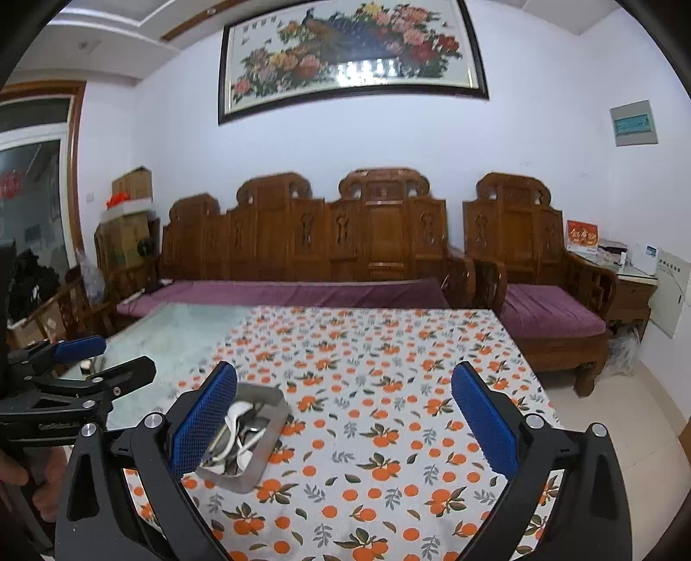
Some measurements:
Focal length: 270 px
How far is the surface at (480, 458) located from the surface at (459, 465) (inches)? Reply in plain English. approx 1.6 inches
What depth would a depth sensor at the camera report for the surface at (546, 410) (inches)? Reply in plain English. Around 14.8 inches.
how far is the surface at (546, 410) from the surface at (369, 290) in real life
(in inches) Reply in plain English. Just about 41.0 inches.
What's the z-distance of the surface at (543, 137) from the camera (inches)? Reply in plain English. Its depth is about 43.6 inches.
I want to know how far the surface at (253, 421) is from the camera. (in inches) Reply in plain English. Looks like 17.2 inches.
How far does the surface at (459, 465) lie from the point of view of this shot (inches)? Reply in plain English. 12.7 inches or so.
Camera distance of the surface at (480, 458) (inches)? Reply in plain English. 12.8 inches.
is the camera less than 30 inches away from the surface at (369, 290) no
